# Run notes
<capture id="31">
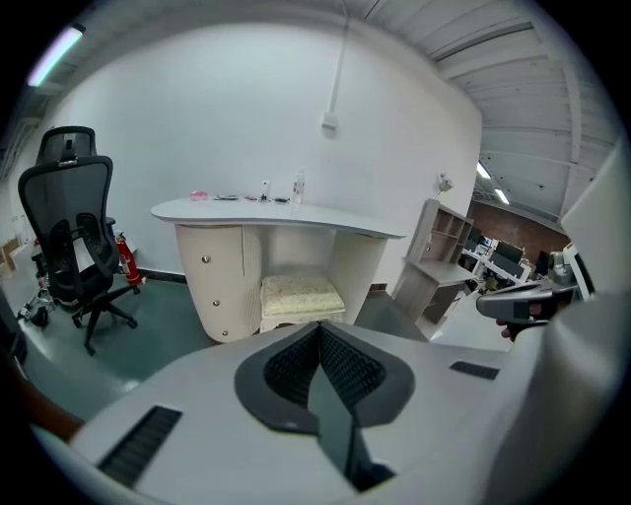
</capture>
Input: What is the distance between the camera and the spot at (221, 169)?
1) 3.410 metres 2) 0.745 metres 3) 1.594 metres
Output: 2
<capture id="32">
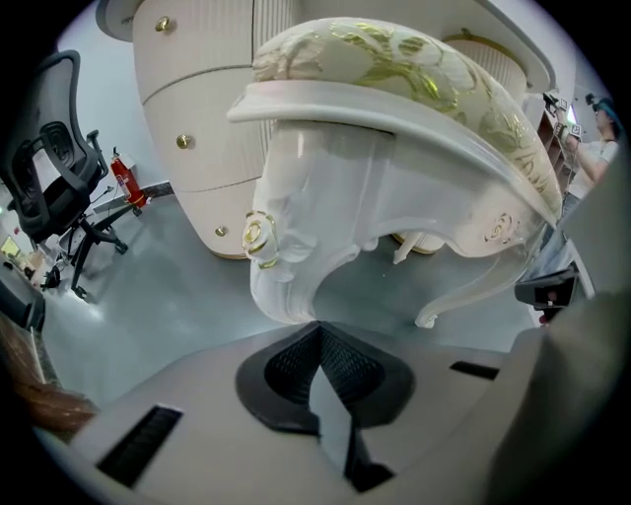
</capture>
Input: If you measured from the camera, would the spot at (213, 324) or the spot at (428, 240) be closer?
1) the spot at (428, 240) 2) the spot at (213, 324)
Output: 2
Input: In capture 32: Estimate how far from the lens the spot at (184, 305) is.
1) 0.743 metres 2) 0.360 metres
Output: 2
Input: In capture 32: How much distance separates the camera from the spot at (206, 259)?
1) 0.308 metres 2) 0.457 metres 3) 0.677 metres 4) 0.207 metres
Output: 2
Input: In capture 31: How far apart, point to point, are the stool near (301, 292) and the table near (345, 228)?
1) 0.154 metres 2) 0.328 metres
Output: 2
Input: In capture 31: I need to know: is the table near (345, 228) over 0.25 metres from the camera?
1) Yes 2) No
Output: 1
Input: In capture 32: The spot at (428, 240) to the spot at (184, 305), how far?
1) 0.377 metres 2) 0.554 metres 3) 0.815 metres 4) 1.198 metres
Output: 3
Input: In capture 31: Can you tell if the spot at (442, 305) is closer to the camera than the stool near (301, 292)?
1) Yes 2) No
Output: 2
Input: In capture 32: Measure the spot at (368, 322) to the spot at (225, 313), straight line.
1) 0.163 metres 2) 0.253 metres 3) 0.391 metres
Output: 3
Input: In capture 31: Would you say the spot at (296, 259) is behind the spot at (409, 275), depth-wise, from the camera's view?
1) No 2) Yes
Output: 1
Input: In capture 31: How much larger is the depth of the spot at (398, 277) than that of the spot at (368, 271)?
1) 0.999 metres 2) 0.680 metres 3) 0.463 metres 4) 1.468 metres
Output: 2
